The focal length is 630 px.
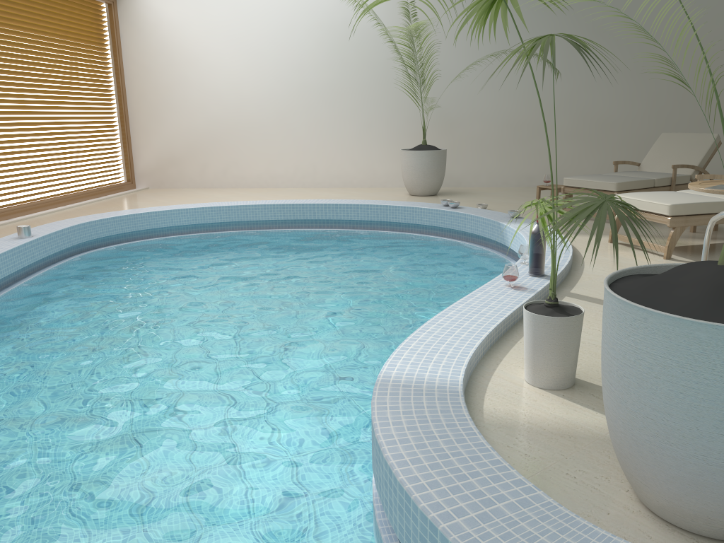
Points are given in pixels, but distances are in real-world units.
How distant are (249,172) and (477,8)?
7968mm

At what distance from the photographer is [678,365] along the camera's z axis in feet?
5.00

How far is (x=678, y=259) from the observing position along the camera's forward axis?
15.9ft

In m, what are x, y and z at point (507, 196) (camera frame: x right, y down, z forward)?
(2.01, -1.03, 8.68)

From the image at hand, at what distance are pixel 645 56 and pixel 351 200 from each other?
4934 mm

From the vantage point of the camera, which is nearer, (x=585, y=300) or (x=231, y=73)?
(x=585, y=300)

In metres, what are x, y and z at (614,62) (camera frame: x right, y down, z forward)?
(3.70, -3.06, 9.19)

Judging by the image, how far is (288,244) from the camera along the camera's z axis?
6.98 metres

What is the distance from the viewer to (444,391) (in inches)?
95.9

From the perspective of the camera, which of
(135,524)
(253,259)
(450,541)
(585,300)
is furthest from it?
(253,259)

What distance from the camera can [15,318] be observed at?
4542 mm

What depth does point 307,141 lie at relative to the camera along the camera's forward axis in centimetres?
1002

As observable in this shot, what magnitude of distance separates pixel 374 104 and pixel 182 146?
3235 mm

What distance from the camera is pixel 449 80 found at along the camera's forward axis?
31.3 feet

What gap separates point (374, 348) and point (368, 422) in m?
0.95

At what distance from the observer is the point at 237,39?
9.78m

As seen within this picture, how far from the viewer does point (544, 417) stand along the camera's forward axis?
2383 mm

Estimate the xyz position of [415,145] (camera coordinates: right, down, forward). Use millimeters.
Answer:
(837, -1979, 9830)

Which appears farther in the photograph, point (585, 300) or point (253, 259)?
point (253, 259)

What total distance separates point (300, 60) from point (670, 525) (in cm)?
910

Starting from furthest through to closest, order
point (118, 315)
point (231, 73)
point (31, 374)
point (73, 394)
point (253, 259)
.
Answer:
point (231, 73)
point (253, 259)
point (118, 315)
point (31, 374)
point (73, 394)

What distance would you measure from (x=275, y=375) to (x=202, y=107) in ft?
25.1
